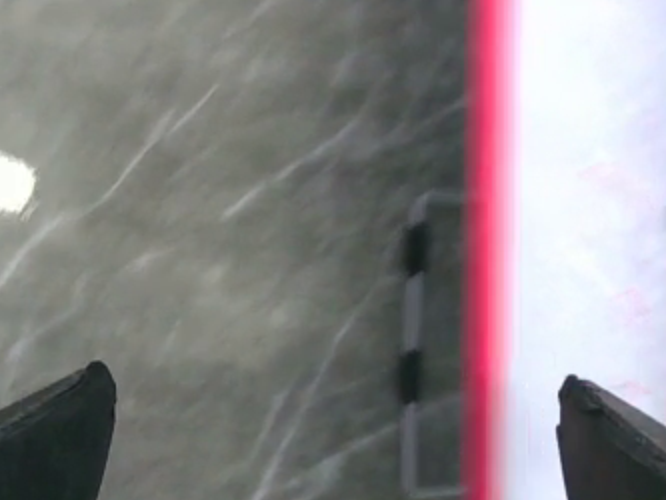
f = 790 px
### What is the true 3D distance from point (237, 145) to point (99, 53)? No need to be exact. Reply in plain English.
Best guess: 7cm.

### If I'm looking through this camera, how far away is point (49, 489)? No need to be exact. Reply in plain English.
Looks like 12cm.

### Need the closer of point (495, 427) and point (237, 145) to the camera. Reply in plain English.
Point (495, 427).

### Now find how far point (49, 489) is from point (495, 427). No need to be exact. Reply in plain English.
Roughly 10cm in a straight line.

